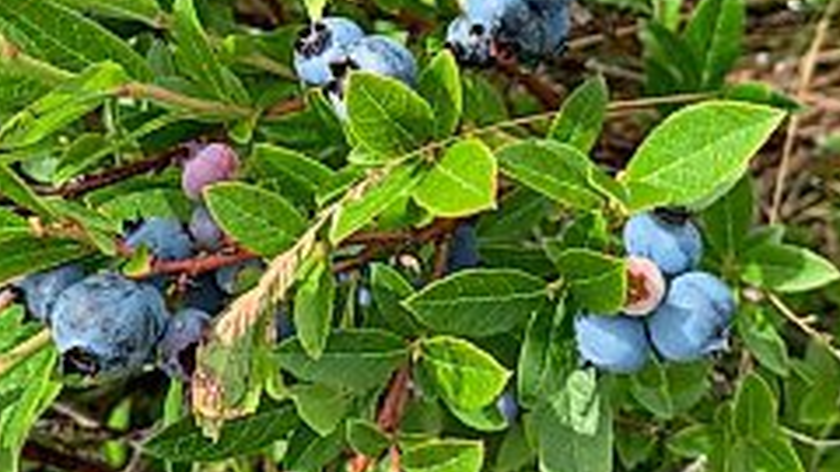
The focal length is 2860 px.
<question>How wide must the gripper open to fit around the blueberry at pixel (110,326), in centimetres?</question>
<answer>about 1.2 cm</answer>
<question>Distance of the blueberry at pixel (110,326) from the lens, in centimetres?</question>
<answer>about 30.1 cm</answer>
